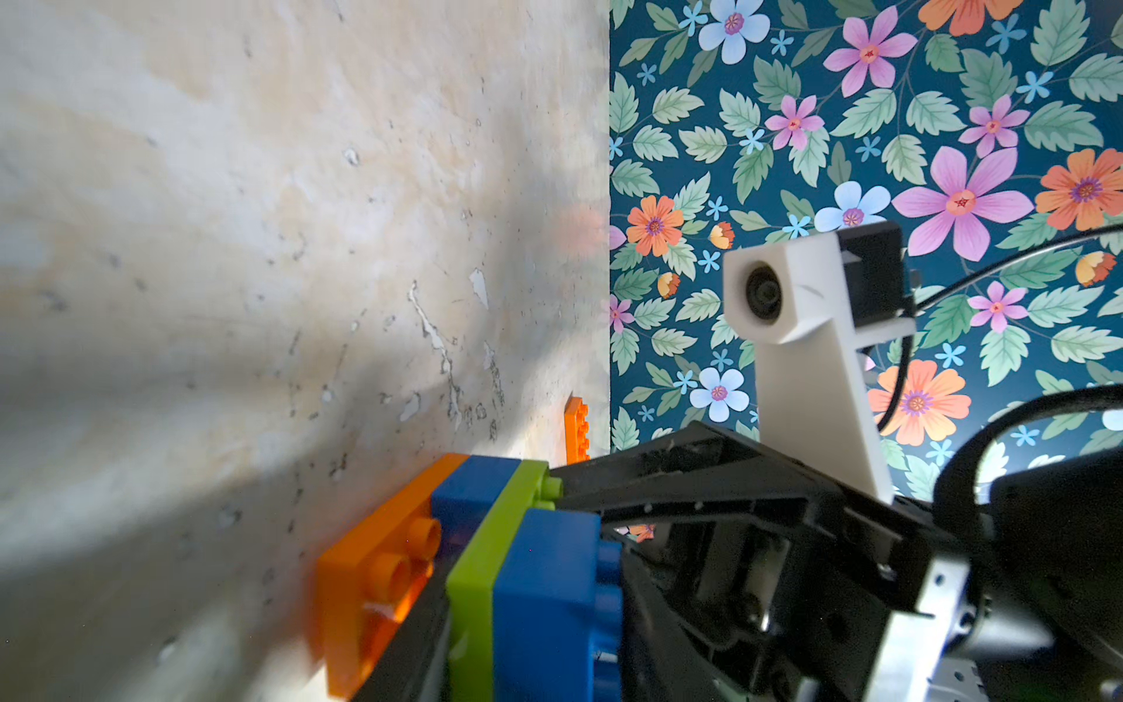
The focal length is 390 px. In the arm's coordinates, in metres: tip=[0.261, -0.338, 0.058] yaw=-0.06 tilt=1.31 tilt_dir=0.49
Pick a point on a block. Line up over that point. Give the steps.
Block: at (376, 568)
Where the gripper would land: (431, 559)
Error right in the image ≈ -0.017 m
Error up in the image ≈ 0.005 m, ignoring height (the point only appears below the landing spot because of the viewpoint)
Image right, in the arm's axes = (cos(yaw), sin(yaw)) = (cos(-0.06), sin(-0.06)) = (0.998, -0.060)
Image up, in the arm's axes = (-sin(yaw), cos(yaw)) = (0.060, 0.998)
Move = error right × image right + error up × image up = -0.017 × (0.998, -0.060) + 0.005 × (0.060, 0.998) = (-0.017, 0.006) m
Goal = tip + move = (0.261, -0.338) + (-0.017, 0.006) = (0.244, -0.332) m
Distance to move = √((-0.017)² + 0.006²) = 0.018 m
Lined up to begin with (within 0.02 m)? 0.018 < 0.02, so yes
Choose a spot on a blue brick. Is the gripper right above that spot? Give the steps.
Blue brick: at (465, 495)
Where the gripper would land: (431, 559)
Error right in the image ≈ 0.006 m
Error up in the image ≈ 0.014 m
Image right, in the arm's axes = (cos(yaw), sin(yaw)) = (cos(-0.06), sin(-0.06)) = (0.998, -0.060)
Image up, in the arm's axes = (-sin(yaw), cos(yaw)) = (0.060, 0.998)
Move = error right × image right + error up × image up = 0.006 × (0.998, -0.060) + 0.014 × (0.060, 0.998) = (0.007, 0.014) m
Goal = tip + move = (0.261, -0.338) + (0.007, 0.014) = (0.268, -0.324) m
Distance to move = √(0.007² + 0.014²) = 0.016 m
Lined up (within 0.02 m)? 0.016 < 0.02, so yes
